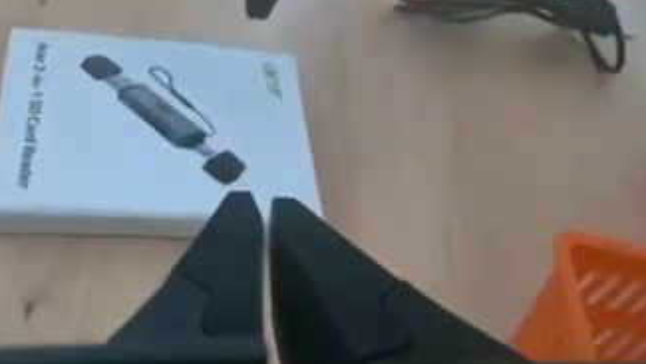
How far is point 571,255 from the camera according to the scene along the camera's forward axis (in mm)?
205

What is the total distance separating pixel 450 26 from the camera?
0.34 meters

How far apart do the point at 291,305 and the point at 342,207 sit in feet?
0.55

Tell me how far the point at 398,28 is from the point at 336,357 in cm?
27.9

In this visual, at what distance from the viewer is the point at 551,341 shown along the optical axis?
0.659 ft

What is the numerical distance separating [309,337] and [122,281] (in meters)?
0.14

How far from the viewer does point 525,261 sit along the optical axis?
0.27 metres

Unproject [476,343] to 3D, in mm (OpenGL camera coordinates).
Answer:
(14, -15, -66)

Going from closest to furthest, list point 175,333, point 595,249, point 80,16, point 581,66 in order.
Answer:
point 175,333 < point 595,249 < point 80,16 < point 581,66

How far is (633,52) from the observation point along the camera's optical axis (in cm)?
38.0

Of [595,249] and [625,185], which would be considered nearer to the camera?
[595,249]

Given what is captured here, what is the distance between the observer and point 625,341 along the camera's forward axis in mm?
234

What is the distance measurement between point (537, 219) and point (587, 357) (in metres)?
0.11

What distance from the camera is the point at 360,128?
283mm

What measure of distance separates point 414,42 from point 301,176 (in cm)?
12.3

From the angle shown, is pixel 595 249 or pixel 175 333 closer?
pixel 175 333

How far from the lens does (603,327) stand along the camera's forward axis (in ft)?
0.76

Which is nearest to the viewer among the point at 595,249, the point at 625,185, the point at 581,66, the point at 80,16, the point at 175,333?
the point at 175,333

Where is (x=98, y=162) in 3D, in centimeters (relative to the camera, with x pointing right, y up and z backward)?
(-7.9, 0.7, -21.7)

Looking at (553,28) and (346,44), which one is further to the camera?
(553,28)

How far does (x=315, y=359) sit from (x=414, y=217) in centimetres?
18.7

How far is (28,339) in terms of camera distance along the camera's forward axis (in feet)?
0.61

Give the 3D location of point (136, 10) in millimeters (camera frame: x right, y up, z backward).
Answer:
(-86, 79, -284)
